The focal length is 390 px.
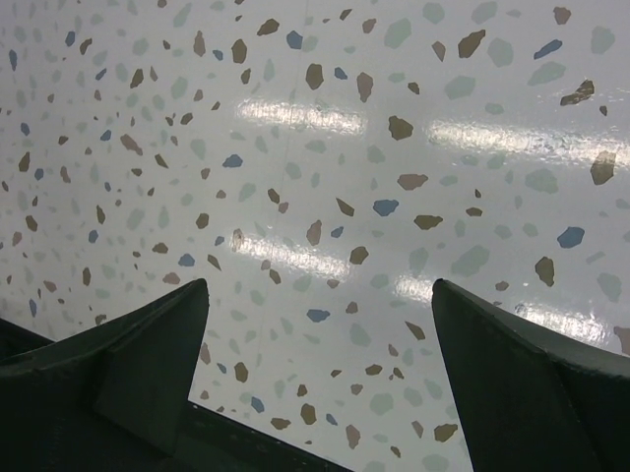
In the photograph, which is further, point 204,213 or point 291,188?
point 204,213

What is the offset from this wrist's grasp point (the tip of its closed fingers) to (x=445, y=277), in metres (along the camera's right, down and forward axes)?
(0.088, 0.007, 0.125)

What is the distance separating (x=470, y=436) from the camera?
11.2 centimetres

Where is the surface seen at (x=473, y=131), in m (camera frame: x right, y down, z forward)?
(0.101, -0.074, 0.257)

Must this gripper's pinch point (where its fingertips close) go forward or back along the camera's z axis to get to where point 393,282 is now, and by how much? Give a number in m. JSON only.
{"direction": "forward", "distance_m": 0.139}

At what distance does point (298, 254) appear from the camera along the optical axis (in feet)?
1.029

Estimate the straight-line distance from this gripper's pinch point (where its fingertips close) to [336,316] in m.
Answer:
0.164

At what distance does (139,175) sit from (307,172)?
17.3cm

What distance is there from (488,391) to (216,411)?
32.5cm

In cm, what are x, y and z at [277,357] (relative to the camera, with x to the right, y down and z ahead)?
(-3.9, 9.9, 33.3)

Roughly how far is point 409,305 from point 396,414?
0.088 metres

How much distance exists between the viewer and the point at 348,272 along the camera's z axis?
30.0 cm

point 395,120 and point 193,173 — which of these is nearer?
point 395,120

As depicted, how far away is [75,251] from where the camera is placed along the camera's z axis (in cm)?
40.8

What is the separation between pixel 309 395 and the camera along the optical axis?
32.5cm

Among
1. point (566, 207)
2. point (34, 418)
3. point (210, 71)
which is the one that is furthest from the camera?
point (210, 71)

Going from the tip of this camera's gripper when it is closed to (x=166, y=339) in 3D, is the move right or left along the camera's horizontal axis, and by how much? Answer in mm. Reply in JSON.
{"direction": "left", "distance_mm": 43}

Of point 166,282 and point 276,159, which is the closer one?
point 276,159

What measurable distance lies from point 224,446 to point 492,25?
1.333 ft

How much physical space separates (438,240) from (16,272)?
47.7 cm

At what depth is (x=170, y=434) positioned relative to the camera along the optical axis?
0.369ft

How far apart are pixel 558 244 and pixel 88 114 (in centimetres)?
42.6

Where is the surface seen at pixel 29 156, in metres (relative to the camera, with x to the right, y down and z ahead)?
(-0.321, -0.093, 0.418)

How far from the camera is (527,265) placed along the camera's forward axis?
10.01 inches

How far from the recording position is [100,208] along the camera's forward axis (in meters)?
0.387

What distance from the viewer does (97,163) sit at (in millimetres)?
382

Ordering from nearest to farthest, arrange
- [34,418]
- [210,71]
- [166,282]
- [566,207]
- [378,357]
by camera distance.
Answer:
[34,418]
[566,207]
[378,357]
[210,71]
[166,282]
